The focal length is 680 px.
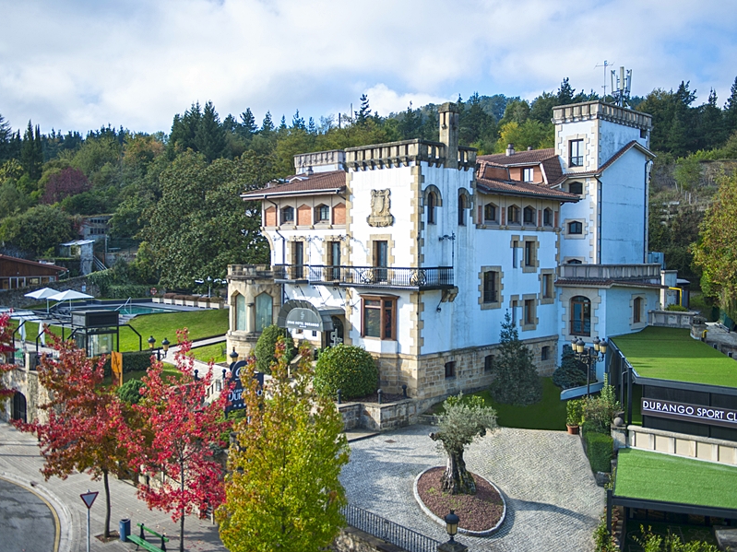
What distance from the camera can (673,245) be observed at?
5976 centimetres

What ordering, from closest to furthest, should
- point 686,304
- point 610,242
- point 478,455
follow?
point 478,455, point 610,242, point 686,304

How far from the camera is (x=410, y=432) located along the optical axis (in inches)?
1192

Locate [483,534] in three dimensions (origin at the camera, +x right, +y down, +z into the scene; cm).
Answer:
(356, 800, 2106)

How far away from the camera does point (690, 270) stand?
58.2 metres

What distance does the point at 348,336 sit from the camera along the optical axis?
35499 millimetres

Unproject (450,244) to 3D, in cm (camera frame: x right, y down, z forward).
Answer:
(408, -156, 3389)

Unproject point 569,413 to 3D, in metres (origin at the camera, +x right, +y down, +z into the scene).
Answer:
(8.89, 6.08, 30.09)

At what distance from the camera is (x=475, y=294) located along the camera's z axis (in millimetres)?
35391

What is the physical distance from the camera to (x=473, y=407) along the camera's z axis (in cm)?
2390

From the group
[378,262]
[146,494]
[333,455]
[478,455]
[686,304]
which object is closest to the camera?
[333,455]

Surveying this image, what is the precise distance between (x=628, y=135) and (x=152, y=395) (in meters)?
36.4

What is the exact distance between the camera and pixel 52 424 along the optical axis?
24.3 m

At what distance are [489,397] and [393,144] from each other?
13591 millimetres

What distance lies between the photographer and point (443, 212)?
33.4 meters

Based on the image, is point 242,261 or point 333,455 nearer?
point 333,455

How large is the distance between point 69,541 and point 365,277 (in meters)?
17.3

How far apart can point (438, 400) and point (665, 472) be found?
13074 mm

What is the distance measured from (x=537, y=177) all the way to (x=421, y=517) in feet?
91.1

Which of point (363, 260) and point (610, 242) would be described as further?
point (610, 242)

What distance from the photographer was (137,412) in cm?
2373

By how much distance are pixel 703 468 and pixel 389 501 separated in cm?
1026

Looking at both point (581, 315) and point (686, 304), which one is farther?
point (686, 304)
